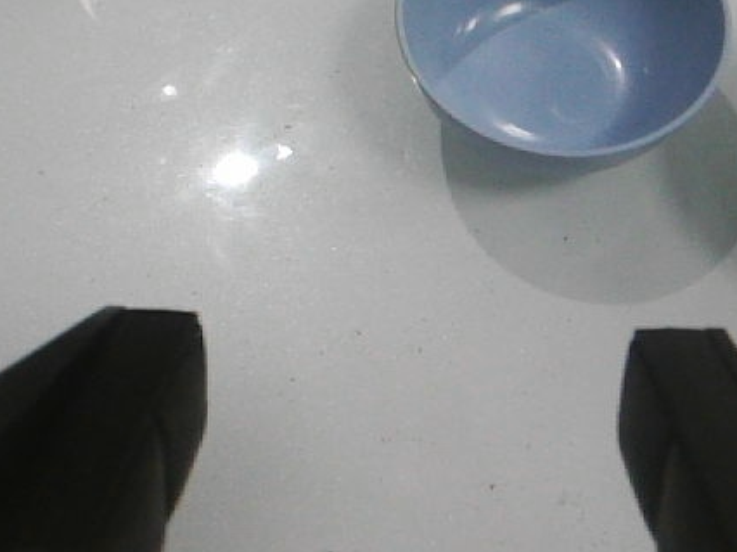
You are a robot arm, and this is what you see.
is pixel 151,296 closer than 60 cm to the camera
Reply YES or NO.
YES

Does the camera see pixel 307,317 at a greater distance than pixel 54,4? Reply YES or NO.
NO

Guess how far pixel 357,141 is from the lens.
roughly 38 cm

